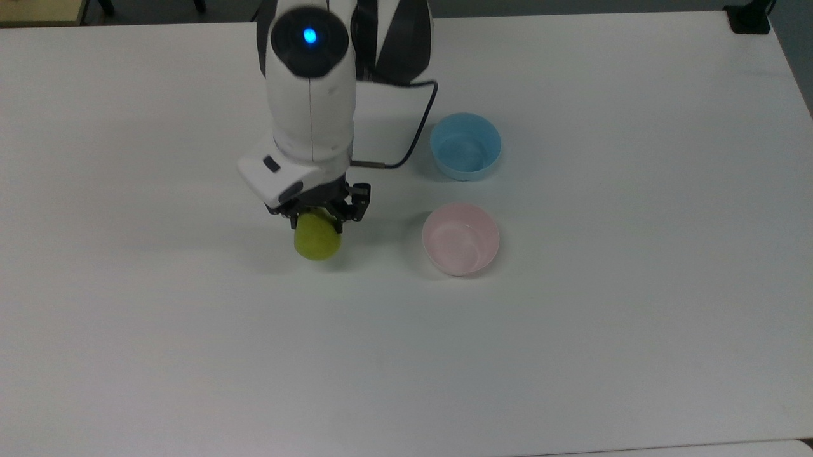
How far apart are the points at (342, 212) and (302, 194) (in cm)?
9.5
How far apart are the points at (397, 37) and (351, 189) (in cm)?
21.9
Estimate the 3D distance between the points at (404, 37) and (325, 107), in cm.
12.1
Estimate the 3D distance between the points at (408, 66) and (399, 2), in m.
0.064
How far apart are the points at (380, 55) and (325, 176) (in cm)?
14.4
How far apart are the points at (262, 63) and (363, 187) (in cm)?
21.5
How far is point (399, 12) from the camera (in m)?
0.578
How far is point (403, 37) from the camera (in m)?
0.579
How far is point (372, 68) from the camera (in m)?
0.599
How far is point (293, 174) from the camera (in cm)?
60.5
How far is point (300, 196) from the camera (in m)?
0.683
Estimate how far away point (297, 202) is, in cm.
72.9
